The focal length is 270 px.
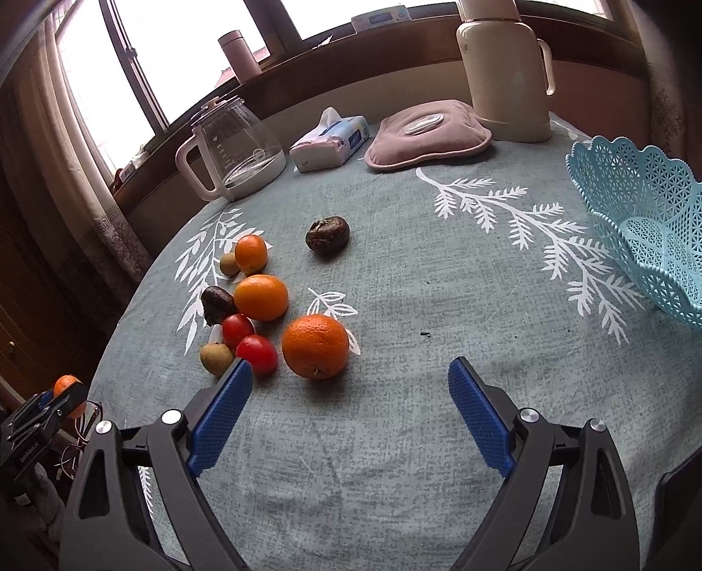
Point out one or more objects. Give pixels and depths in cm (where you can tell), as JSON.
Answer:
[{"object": "light blue lattice basket", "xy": [635, 211]}, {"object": "cream thermos", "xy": [504, 74]}, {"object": "glass kettle", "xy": [232, 153]}, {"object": "tissue pack", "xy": [329, 143], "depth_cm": 36.3}]

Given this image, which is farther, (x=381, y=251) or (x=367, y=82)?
(x=367, y=82)

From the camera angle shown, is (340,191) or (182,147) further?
(182,147)

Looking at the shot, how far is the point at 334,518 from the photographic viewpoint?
3.78 inches

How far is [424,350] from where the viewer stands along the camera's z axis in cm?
14.8

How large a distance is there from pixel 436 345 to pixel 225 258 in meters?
0.24

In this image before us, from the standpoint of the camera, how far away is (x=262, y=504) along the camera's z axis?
10.8 centimetres

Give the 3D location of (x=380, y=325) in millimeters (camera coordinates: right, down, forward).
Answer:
(21, 23, 170)

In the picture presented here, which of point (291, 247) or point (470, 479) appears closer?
point (470, 479)

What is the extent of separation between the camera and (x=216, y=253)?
33.4 cm

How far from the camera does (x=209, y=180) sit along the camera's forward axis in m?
0.68

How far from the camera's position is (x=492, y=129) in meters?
0.29

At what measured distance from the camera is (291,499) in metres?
0.11

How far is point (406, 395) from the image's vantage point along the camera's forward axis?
0.438 feet

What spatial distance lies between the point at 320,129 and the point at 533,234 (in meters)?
0.38

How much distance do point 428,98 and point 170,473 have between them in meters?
0.66

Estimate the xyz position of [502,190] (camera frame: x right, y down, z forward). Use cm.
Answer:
(14.7, -9.4, 21.5)

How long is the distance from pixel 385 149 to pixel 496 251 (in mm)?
216
